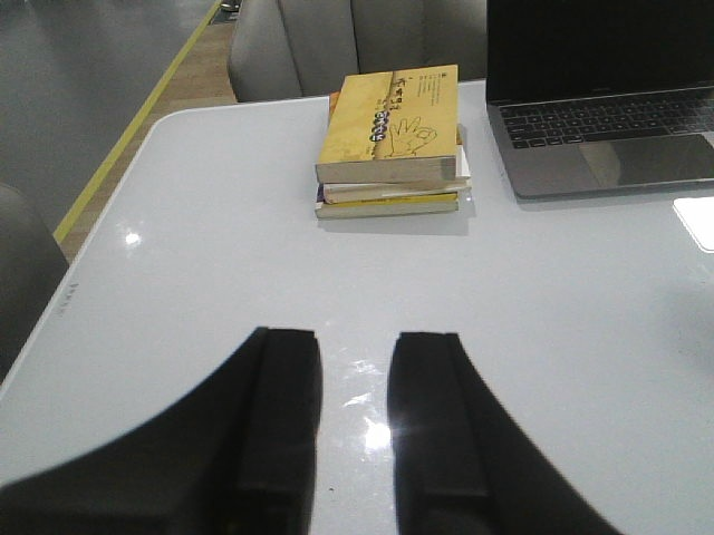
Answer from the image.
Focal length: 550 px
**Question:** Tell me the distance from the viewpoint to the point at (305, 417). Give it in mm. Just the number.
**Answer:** 87

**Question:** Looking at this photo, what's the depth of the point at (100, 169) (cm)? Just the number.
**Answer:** 226.1

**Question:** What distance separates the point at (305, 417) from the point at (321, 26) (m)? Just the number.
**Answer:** 1.031

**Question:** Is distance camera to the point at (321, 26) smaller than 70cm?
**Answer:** no

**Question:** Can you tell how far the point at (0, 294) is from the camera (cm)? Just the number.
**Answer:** 67.5

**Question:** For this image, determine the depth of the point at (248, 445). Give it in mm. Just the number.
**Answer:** 81

